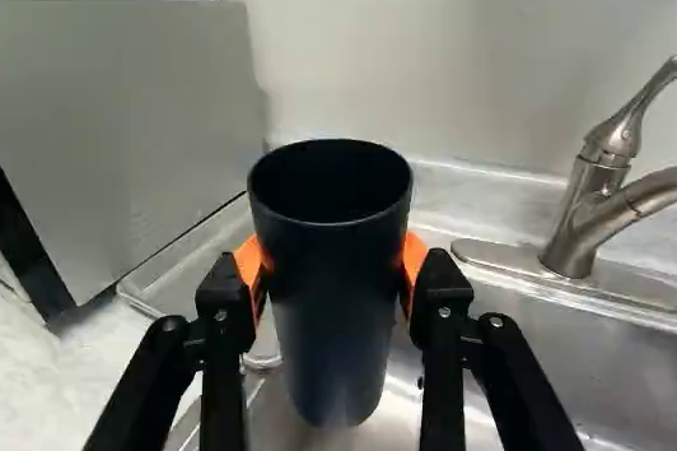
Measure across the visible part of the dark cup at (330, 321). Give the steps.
Real size ≈ 16.4 cm
Opposite edges: (330, 140), (330, 424)
Apparent size = 424 - 140 = 284 px
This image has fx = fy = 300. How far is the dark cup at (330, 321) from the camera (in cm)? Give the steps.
Depth = focal length × real size / apparent size = 300 × 16.4 / 284 = 17.3 cm
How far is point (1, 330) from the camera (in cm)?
30.5
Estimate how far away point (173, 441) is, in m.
0.226
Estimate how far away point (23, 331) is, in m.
0.305
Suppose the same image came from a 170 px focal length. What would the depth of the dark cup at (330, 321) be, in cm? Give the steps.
Depth = focal length × real size / apparent size = 170 × 16.4 / 284 = 9.8 cm
